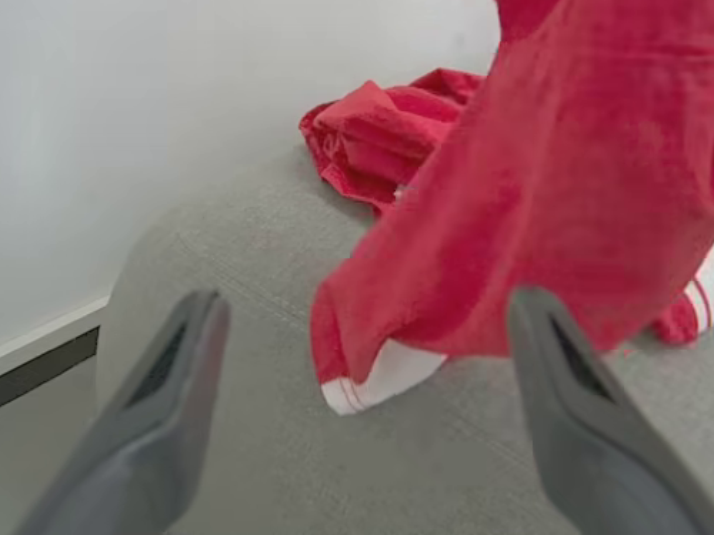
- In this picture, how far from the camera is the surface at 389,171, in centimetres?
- I'd estimate 46.5 cm.
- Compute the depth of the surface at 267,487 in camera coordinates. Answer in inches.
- Close to 16.7 in.
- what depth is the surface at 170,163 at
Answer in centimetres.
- 78.1 cm or so.
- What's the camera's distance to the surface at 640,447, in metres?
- The camera is 0.079 m from the surface at 640,447.
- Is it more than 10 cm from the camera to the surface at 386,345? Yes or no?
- Yes.
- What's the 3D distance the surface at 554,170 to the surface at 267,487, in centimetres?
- Straight line: 28.3 cm.
